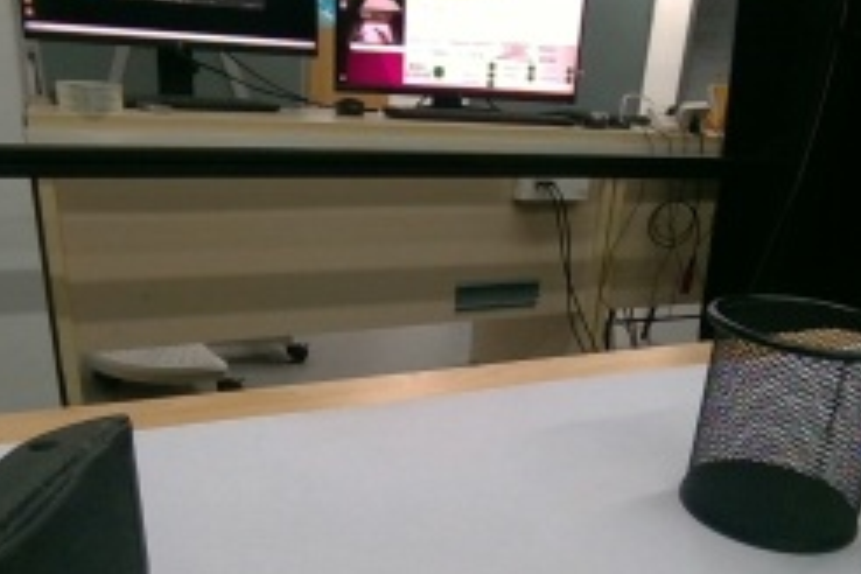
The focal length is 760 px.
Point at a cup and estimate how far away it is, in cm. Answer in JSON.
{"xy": [810, 358], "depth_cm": 30.8}
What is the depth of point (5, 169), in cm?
96.8
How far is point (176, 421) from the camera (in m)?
0.49
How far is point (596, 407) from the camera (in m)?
0.49
